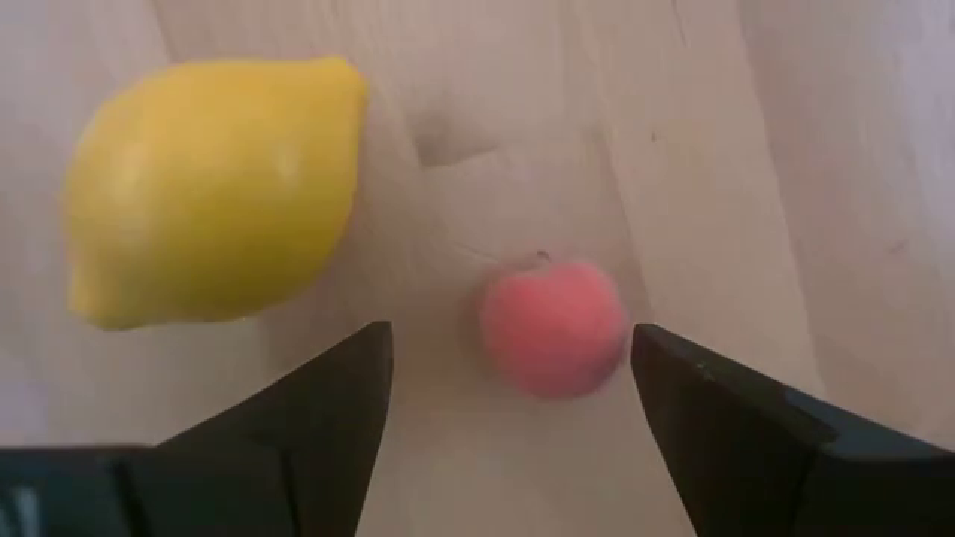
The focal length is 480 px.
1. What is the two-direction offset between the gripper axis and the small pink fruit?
0.007 m to the right / 0.004 m up
